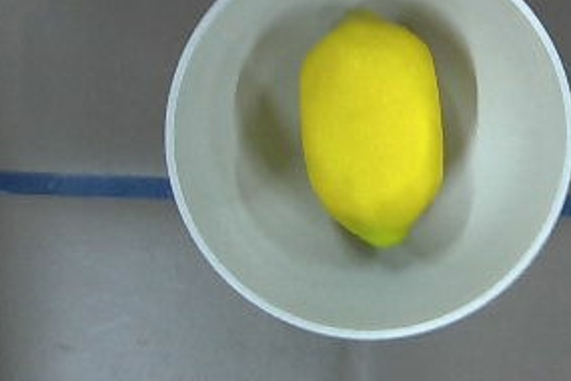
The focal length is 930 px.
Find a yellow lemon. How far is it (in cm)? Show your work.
Position in the image: (369, 83)
Endpoints: (371, 13), (371, 243)
Size in the image = 243 − 13 = 230 px
Actual size ≈ 9.2 cm
Distance = focal length × actual size ÷ size in the image = 930 × 9.2 ÷ 230 = 37.2 cm
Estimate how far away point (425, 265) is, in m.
0.389
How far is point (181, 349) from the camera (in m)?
0.415
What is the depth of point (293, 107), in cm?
40.8
